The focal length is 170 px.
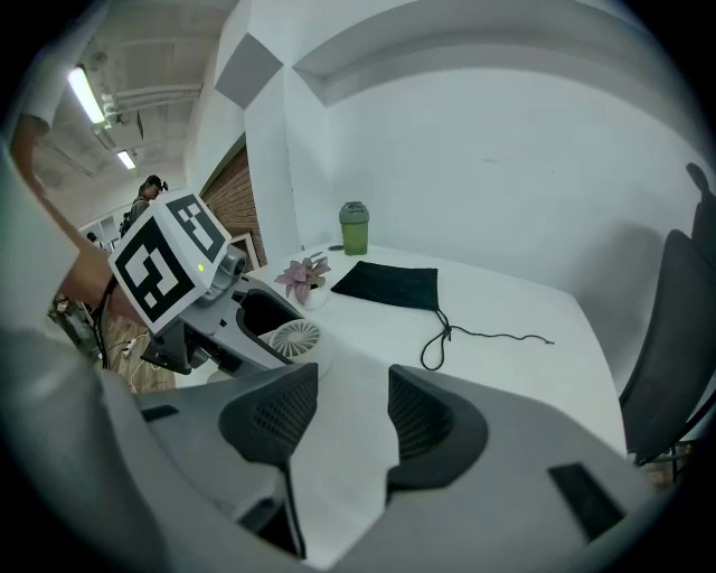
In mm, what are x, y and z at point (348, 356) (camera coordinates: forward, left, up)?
(200, 11, -92)

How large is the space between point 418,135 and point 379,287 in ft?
1.520

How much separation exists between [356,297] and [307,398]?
234 millimetres

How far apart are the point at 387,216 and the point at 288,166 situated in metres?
0.400

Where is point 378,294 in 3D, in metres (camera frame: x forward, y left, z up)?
(0.306, -0.039, -0.023)

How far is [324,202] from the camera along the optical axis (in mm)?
656

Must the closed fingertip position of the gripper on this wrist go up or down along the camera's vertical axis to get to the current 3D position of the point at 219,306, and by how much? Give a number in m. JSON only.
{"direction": "up", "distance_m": 0.033}

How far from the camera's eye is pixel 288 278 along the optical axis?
0.813 ft

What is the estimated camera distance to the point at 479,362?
0.557 ft

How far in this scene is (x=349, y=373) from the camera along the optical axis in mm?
179

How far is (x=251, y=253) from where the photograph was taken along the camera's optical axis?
1.449 metres

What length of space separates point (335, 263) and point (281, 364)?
14.08 inches

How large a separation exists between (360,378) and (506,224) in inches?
20.27

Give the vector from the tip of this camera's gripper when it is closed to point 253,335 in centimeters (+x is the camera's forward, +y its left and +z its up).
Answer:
(1.9, 8.0, 0.9)

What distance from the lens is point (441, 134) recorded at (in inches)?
13.90

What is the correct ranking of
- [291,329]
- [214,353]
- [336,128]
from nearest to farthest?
[214,353]
[291,329]
[336,128]

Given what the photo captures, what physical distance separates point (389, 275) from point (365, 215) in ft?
0.657

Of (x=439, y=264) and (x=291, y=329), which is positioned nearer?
(x=291, y=329)

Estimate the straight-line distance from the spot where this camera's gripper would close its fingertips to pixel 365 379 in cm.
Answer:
8.5

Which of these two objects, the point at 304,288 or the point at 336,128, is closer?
the point at 304,288

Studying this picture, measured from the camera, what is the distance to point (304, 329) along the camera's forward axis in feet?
0.594

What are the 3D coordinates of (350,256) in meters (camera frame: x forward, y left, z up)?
(0.501, 0.020, 0.077)

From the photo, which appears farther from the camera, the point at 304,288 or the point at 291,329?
the point at 304,288

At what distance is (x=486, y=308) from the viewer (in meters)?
0.254

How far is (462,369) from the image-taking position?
166 millimetres

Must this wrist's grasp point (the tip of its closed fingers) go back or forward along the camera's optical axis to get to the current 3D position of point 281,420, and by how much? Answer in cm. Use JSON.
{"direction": "back", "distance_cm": 4.9}

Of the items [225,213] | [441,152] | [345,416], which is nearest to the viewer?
[345,416]
